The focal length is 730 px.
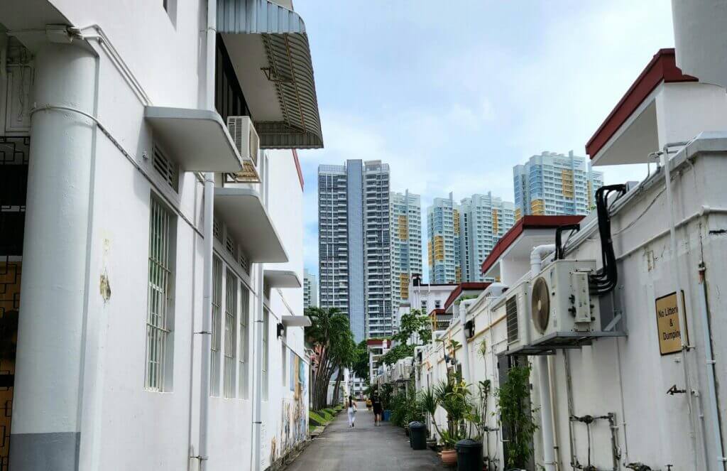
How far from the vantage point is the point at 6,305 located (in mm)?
6246

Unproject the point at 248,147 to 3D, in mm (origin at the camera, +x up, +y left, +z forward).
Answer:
(1311, 1707, 10844)

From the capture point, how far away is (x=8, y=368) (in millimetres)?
5984

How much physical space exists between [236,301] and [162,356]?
481 cm

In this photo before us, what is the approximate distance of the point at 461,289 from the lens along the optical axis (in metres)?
30.2

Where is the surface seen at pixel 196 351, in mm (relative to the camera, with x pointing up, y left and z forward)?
(-1466, 2118, 9227)

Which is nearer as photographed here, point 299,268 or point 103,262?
point 103,262

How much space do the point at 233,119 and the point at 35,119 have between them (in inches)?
211

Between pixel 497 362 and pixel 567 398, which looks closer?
pixel 567 398

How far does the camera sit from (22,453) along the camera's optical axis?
5027 mm

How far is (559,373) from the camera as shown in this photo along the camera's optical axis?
9.55m

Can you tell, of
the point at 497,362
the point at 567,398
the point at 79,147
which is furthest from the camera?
the point at 497,362

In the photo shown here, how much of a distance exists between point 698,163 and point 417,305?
4841 cm

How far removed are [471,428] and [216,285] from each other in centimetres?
786

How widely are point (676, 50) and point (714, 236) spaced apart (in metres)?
3.18

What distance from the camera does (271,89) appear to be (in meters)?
13.8

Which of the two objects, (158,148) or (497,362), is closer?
(158,148)

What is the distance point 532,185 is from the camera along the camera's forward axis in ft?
139

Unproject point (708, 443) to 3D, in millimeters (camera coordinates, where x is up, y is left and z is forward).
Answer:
(-1544, -2564, 5406)

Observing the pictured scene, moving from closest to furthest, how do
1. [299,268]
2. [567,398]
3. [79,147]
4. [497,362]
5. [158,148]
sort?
[79,147] < [158,148] < [567,398] < [497,362] < [299,268]

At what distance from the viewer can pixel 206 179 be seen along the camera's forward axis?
9.59 metres

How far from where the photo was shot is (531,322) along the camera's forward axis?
8648 millimetres

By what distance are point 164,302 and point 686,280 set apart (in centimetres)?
531
